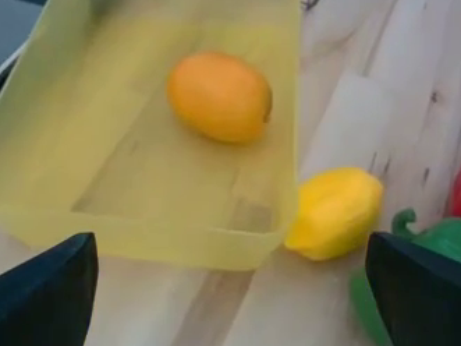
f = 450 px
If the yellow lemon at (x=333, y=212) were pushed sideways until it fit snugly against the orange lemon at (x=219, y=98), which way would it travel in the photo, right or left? left
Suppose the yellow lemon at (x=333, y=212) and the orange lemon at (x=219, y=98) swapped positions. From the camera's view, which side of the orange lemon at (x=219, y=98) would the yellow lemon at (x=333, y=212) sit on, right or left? left
